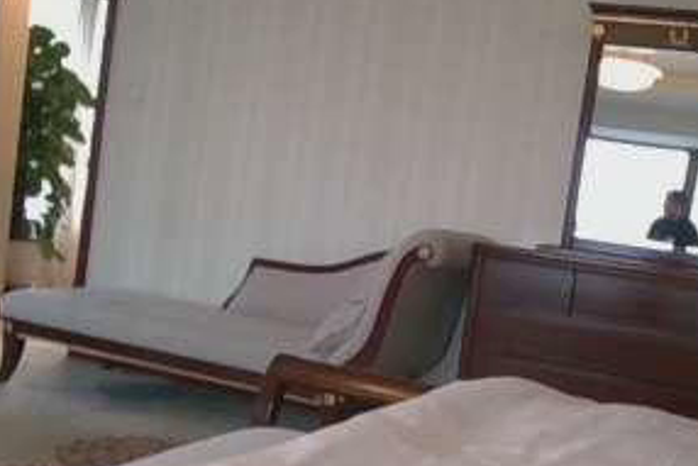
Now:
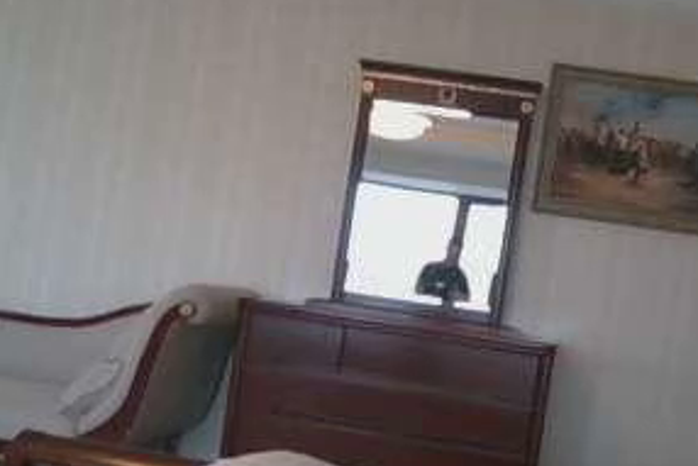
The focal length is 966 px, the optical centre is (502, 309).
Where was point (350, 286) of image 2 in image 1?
[581, 232]
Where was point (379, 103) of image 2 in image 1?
[610, 49]
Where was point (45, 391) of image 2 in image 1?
[298, 331]
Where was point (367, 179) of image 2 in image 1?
[600, 133]
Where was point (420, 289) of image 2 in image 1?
[652, 234]
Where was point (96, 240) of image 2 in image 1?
[342, 192]
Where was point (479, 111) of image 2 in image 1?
out of view
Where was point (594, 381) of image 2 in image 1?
out of view
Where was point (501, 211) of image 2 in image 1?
out of view
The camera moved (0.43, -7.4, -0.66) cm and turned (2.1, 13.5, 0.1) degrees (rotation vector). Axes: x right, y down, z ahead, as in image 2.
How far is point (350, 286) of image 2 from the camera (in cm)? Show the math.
In image 1: (581, 232)
Lens distortion: small
Without the rotation = (581, 232) rotated by (-2.1, -13.5, -0.1) degrees = (352, 267)
Parallax in y = 267 - 286 = -19 px
Pixels from centre = 267 - 309 = -42 px
Depth = (focal length · move down - pixels from centre · move ahead) / parallax = (966 · (-7.4) - (-42) · (-0.66)) / (-19) = (-7148.4 - 27.72) / (-19) = -7176.12 / (-19) = 377.7 cm
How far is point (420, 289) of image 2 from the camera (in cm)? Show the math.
In image 1: (652, 234)
Lens distortion: small
Without the rotation = (652, 234) rotated by (-2.1, -13.5, -0.1) degrees = (423, 270)
Parallax in y = 270 - 289 = -19 px
Pixels from centre = 270 - 309 = -39 px
Depth = (focal length · move down - pixels from centre · move ahead) / parallax = (966 · (-7.4) - (-39) · (-0.66)) / (-19) = (-7148.4 - 25.74) / (-19) = -7174.14 / (-19) = 377.6 cm
